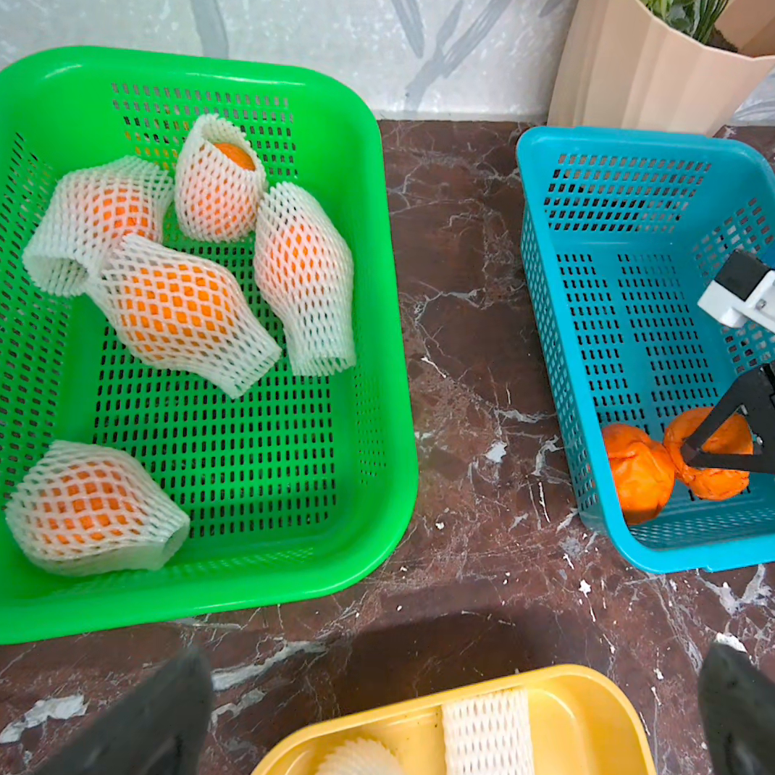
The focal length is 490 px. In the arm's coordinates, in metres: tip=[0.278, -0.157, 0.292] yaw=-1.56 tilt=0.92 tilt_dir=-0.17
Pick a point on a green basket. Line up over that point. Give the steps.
Green basket: at (136, 611)
Where the gripper would land: (357, 648)
Gap right in the picture ≈ -0.116 m
Gap up in the picture ≈ 0.017 m
Picture right, in the arm's axes = (cos(yaw), sin(yaw)) = (cos(-1.56), sin(-1.56)) = (0.011, -1.000)
Picture up, in the arm's axes = (-sin(yaw), cos(yaw)) = (1.000, 0.011)
Move = gap right · picture right + gap up · picture up = -0.116 · (0.011, -1.000) + 0.017 · (1.000, 0.011) = (0.016, 0.116) m
Goal = tip + move = (0.278, -0.157) + (0.016, 0.116) = (0.294, -0.041) m
Distance to move = √(0.016² + 0.116²) = 0.117 m
Lined up before moving (within 0.02 m)? 0.117 ≥ 0.02, so no
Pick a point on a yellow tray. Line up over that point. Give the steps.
Yellow tray: at (608, 716)
Where the gripper would land: (357, 648)
Gap right in the picture ≈ 0.163 m
Gap up in the picture ≈ -0.038 m
Picture right, in the arm's axes = (cos(yaw), sin(yaw)) = (cos(-1.56), sin(-1.56)) = (0.011, -1.000)
Picture up, in the arm's axes = (-sin(yaw), cos(yaw)) = (1.000, 0.011)
Move = gap right · picture right + gap up · picture up = 0.163 · (0.011, -1.000) + (-0.038) · (1.000, 0.011) = (-0.036, -0.163) m
Goal = tip + move = (0.278, -0.157) + (-0.036, -0.163) = (0.242, -0.320) m
Distance to move = √((-0.036)² + (-0.163)²) = 0.167 m
Lined up before moving (within 0.02 m)? 0.167 ≥ 0.02, so no
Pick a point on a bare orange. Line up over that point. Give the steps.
Bare orange: at (710, 454)
Where the gripper would land: (357, 648)
Gap right in the picture ≈ 0.243 m
Gap up in the picture ≈ 0.122 m
Picture right, in the arm's axes = (cos(yaw), sin(yaw)) = (cos(-1.56), sin(-1.56)) = (0.011, -1.000)
Picture up, in the arm's axes = (-sin(yaw), cos(yaw)) = (1.000, 0.011)
Move = gap right · picture right + gap up · picture up = 0.243 · (0.011, -1.000) + 0.122 · (1.000, 0.011) = (0.125, -0.242) m
Goal = tip + move = (0.278, -0.157) + (0.125, -0.242) = (0.403, -0.399) m
Distance to move = √(0.125² + (-0.242)²) = 0.272 m
Lined up before moving (within 0.02 m)? 0.272 ≥ 0.02, so no
